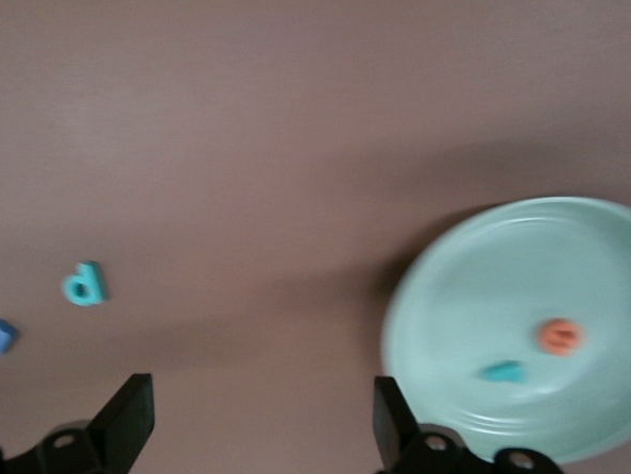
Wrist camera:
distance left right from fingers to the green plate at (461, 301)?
Right by 13.0 cm.
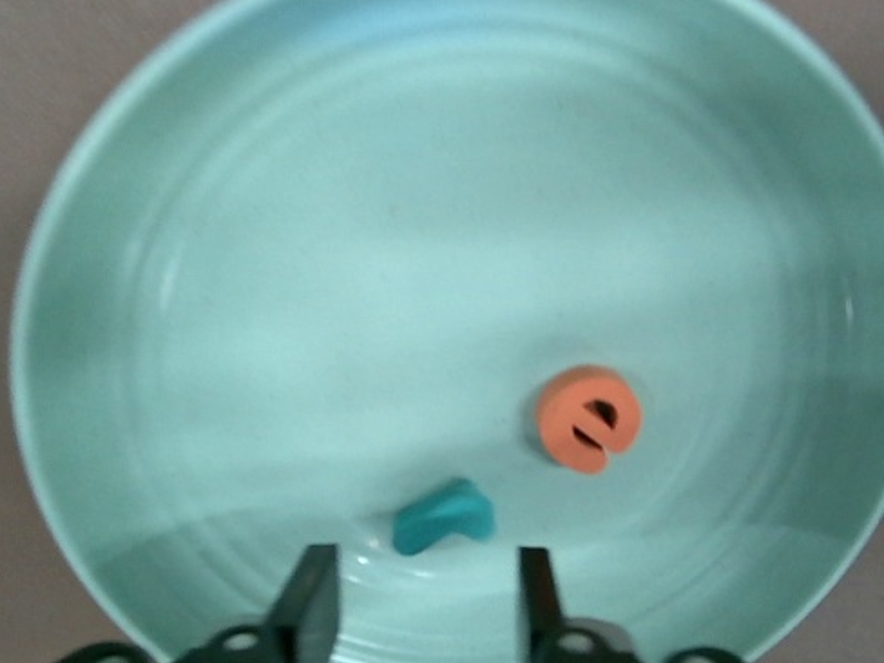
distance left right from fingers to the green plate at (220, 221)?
Left by 4.4 cm.
